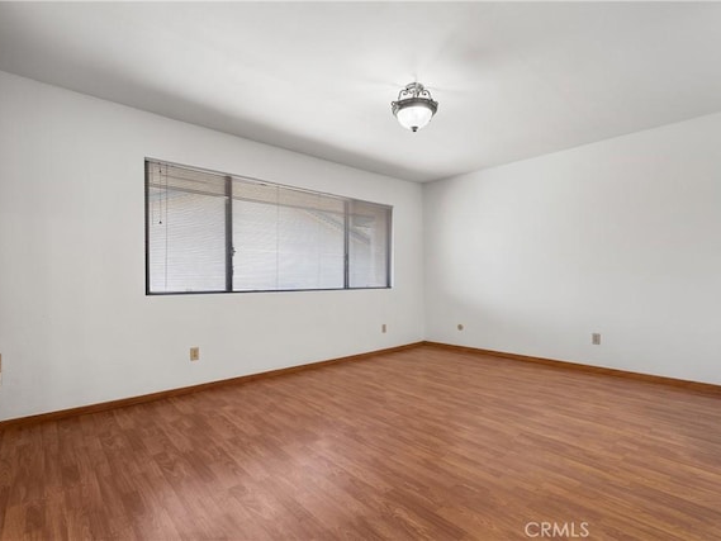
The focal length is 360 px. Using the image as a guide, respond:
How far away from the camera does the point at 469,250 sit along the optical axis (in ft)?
17.0

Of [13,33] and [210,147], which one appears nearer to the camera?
[13,33]

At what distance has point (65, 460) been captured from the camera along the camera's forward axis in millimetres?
2144

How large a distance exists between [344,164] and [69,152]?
2809mm

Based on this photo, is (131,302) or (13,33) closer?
(13,33)

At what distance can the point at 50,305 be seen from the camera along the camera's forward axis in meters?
2.74

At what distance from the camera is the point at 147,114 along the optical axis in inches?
126

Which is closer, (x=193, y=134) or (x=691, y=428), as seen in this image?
(x=691, y=428)

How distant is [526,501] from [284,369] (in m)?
2.84

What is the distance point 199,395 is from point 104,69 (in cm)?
267

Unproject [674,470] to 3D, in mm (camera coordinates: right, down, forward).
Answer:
(1713, 1090, 1946)

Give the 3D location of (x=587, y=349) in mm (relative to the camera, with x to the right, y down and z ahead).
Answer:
(2571, 889, 4060)

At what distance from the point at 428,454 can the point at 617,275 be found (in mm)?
3090

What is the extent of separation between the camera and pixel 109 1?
195cm

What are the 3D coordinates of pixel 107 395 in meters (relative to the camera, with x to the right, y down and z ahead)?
(-2.03, 1.01, 2.94)

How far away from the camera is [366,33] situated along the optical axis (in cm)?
216

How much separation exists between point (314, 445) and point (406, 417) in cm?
78

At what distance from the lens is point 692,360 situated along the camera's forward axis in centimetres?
339

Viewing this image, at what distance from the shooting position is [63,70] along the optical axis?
258 cm

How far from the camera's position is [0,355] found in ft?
8.39

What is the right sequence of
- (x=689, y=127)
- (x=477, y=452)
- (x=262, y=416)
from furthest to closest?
(x=689, y=127) → (x=262, y=416) → (x=477, y=452)

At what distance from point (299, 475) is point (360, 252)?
11.2 feet

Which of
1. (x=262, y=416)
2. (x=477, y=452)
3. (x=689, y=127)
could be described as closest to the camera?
(x=477, y=452)
